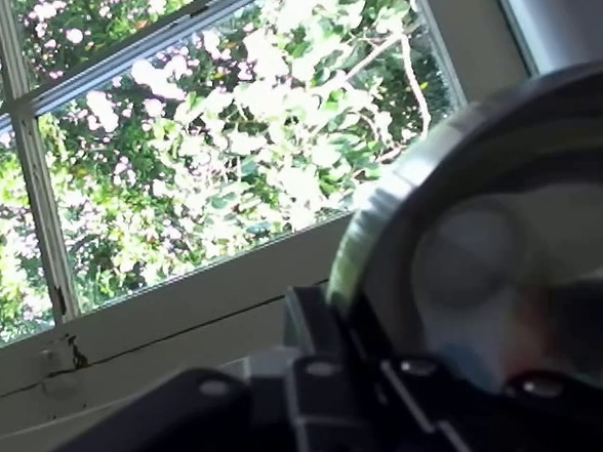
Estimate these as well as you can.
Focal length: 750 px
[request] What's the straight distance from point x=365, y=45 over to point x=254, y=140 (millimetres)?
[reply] Around 132 mm, point to point.
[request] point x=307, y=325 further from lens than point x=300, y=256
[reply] no
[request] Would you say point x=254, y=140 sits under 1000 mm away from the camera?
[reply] yes
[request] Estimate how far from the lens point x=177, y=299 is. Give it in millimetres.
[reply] The depth is 710 mm.
